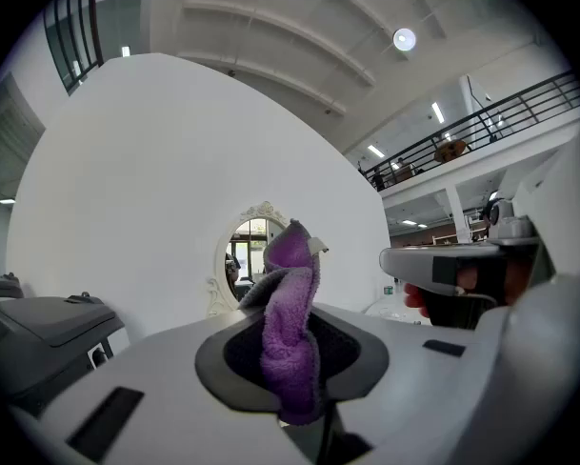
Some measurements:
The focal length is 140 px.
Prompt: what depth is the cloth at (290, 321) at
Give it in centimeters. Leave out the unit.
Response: 7.6

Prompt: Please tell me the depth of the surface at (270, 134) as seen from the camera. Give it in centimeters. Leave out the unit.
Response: 103.1

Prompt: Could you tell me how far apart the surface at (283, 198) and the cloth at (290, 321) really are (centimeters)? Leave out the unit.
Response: 93.0

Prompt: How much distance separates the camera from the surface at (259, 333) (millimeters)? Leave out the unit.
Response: 75

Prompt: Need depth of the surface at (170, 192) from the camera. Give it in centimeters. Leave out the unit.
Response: 61.1

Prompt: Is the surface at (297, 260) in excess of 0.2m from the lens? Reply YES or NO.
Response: NO

